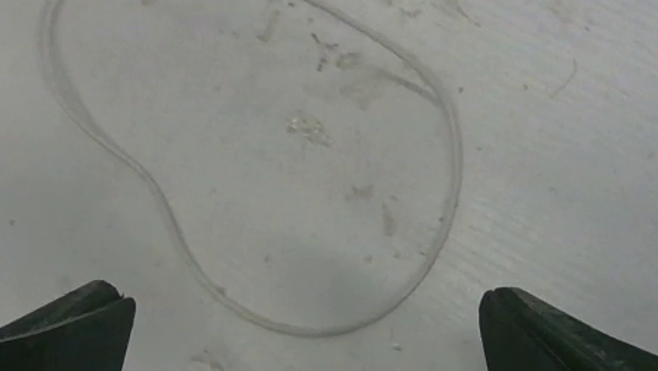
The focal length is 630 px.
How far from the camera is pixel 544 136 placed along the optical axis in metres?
0.236

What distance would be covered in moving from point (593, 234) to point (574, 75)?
61mm

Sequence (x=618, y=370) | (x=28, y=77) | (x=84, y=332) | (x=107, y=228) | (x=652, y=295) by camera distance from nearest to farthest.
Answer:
(x=618, y=370), (x=84, y=332), (x=652, y=295), (x=107, y=228), (x=28, y=77)

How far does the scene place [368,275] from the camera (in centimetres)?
23.6

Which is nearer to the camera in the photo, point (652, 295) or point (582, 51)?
point (652, 295)

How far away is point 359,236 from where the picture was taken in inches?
9.46

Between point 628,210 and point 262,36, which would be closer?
point 628,210

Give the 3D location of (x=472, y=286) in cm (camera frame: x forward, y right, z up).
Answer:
(22.7, 5.2, -3.7)

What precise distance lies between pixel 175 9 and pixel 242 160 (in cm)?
8.0

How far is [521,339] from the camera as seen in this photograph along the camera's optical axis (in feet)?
0.396

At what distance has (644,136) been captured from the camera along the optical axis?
22.9 cm

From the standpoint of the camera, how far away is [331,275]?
23.8 cm

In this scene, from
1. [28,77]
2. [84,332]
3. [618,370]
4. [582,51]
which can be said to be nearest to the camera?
[618,370]

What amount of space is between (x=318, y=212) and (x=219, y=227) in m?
0.041

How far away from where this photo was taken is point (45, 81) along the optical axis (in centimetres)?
28.8

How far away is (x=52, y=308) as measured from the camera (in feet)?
0.392

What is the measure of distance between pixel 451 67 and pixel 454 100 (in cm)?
1.4

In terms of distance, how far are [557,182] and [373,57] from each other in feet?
0.285

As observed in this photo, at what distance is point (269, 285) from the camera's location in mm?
242

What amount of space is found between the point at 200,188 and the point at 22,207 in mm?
84

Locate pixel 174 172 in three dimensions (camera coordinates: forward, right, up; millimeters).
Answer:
(263, -65, 5)

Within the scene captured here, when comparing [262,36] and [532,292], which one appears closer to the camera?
[532,292]

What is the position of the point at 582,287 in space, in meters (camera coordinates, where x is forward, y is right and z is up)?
(0.219, 0.089, -0.036)
